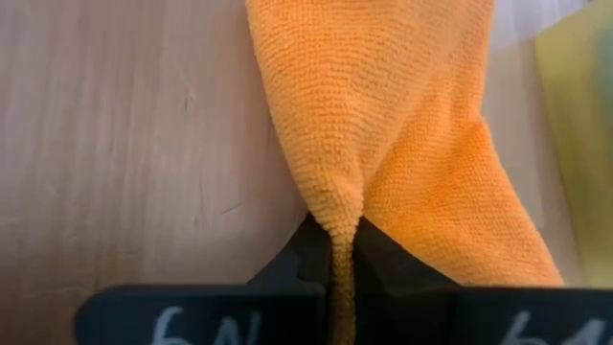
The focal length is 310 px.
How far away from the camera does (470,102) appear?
139mm

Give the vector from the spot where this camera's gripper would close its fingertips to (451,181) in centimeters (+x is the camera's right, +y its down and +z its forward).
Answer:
(4.9, -1.5, 1.7)

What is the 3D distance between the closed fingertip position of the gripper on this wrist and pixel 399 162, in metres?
0.036

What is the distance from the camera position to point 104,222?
7.0 centimetres

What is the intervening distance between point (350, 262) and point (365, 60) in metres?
0.067

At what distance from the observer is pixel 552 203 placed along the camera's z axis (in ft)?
0.644

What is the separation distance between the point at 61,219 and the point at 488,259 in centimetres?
13.2

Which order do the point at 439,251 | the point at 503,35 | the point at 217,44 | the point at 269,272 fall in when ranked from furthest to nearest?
the point at 503,35
the point at 439,251
the point at 217,44
the point at 269,272

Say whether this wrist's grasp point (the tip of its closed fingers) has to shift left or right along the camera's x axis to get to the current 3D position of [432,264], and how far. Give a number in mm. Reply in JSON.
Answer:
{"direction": "right", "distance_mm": 35}

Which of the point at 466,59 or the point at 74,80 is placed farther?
the point at 466,59

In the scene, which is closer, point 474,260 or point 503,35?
point 474,260

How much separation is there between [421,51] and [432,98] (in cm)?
2.0

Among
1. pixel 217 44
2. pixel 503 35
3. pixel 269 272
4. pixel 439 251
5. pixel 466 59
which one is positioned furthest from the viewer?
pixel 503 35

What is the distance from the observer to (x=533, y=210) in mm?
182

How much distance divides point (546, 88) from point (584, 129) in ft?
0.127

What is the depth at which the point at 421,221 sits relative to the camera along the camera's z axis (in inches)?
4.72

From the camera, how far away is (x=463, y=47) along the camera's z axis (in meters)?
0.139

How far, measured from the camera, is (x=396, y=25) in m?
0.114

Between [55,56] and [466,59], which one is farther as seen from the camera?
[466,59]

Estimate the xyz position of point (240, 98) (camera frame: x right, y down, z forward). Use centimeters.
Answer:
(-1.9, -2.2, 9.2)

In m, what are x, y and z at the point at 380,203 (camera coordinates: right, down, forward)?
(0.028, 0.012, 0.117)

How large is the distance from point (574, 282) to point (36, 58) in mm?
286

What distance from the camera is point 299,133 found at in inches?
3.73

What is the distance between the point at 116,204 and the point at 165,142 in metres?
0.019

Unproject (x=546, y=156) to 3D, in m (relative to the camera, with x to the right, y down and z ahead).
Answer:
(0.156, -0.010, 0.200)

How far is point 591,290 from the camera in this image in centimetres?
3.6

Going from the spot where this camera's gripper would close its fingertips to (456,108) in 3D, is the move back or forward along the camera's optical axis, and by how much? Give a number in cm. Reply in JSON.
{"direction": "forward", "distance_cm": 2.8}
